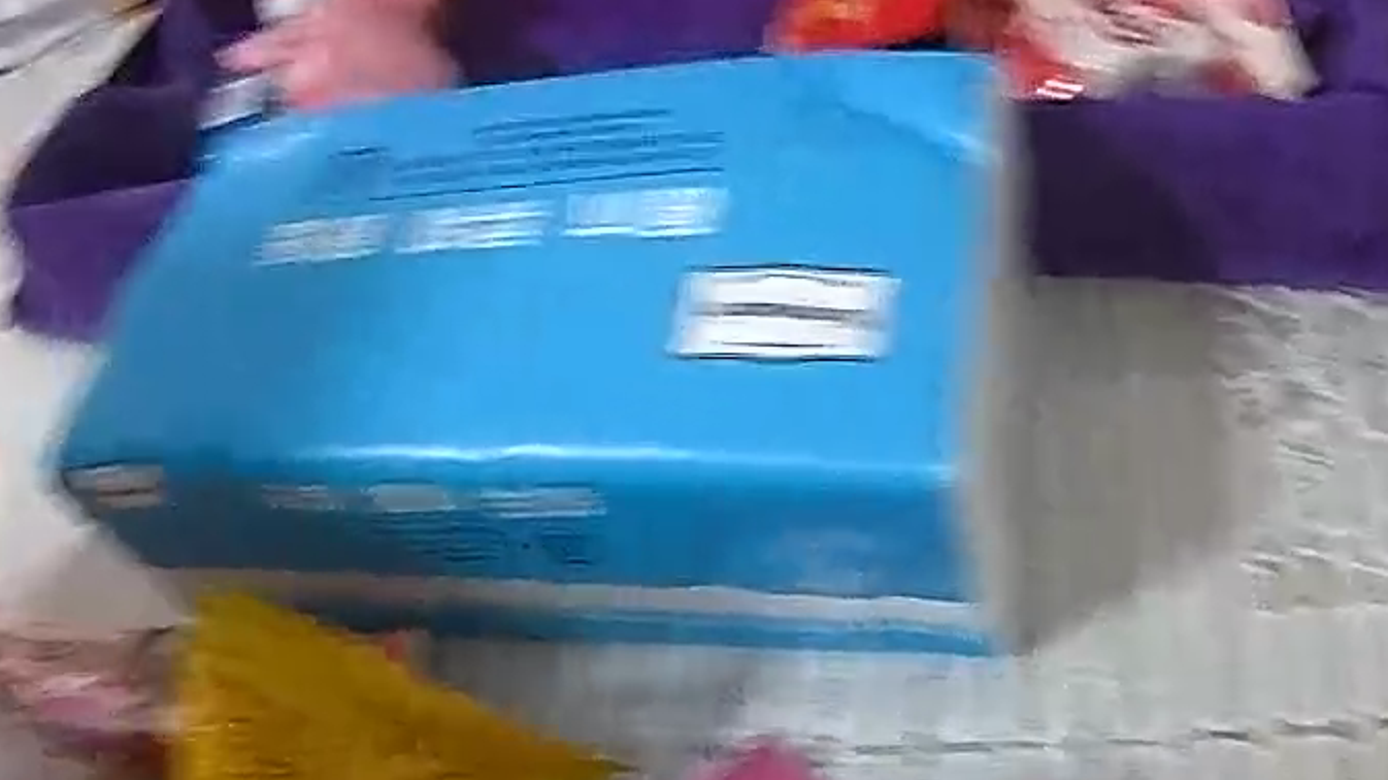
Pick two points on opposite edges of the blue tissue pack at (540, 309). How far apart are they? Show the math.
Physical span: about 9.2 cm
Edge pixels: (528, 637), (549, 80)
Span in the image = sqrt((549 - 528)^2 + (637 - 80)^2) = 557 px
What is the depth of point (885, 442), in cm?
15.5
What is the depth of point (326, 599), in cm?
20.5
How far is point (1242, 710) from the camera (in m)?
0.19
